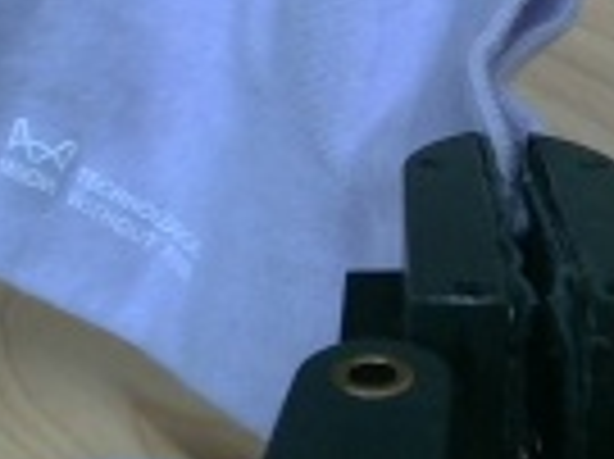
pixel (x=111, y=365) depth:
20.9 centimeters.
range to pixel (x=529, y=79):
22.5 centimeters.
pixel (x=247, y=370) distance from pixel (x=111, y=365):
6.9 centimeters.
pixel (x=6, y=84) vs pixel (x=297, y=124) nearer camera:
Pixel (x=297, y=124).
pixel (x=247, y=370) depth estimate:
14.8 centimeters.
